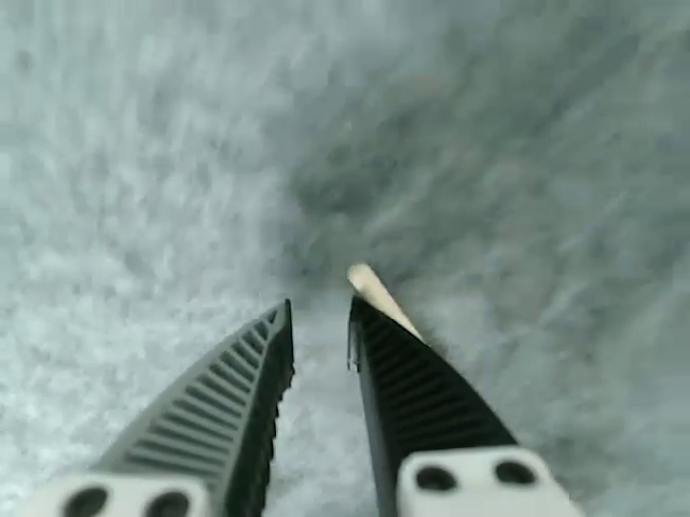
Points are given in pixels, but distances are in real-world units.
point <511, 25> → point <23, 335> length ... 13.3cm
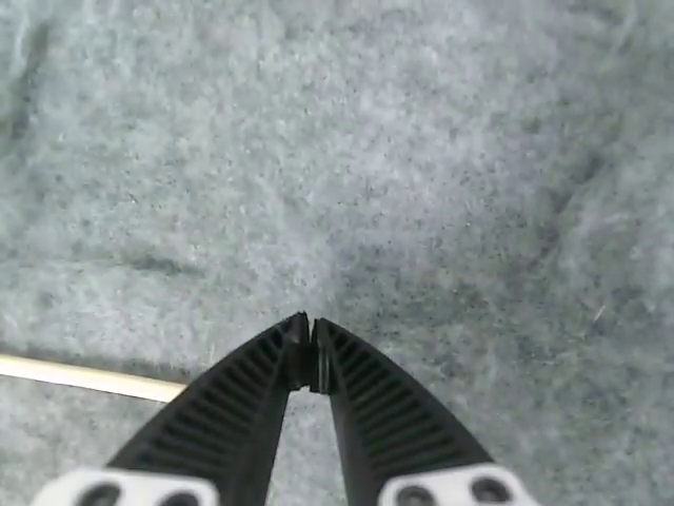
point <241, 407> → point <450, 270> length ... 7.4cm
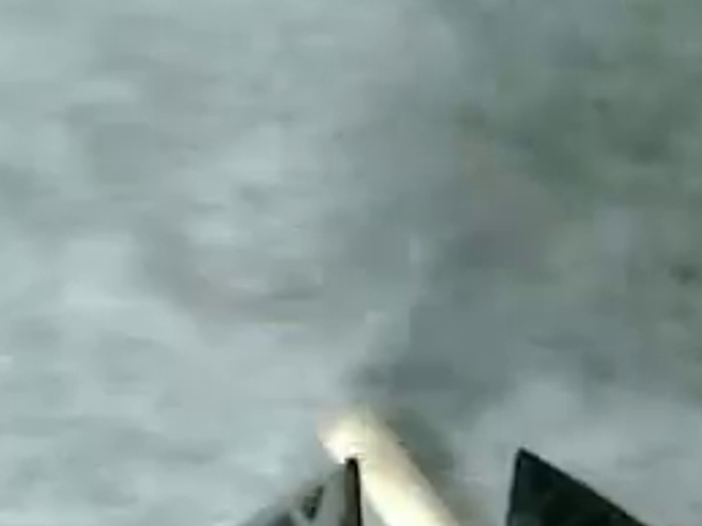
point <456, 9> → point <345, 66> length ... 1.1cm
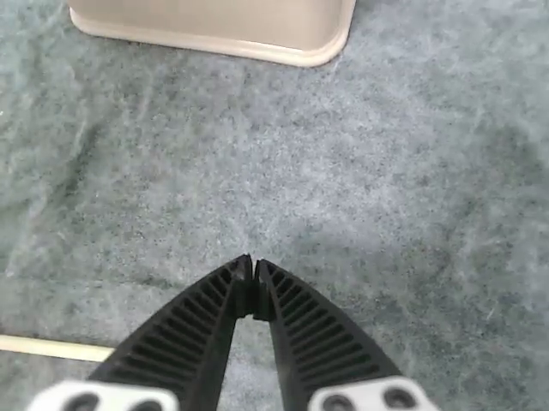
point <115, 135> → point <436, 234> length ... 14.9cm
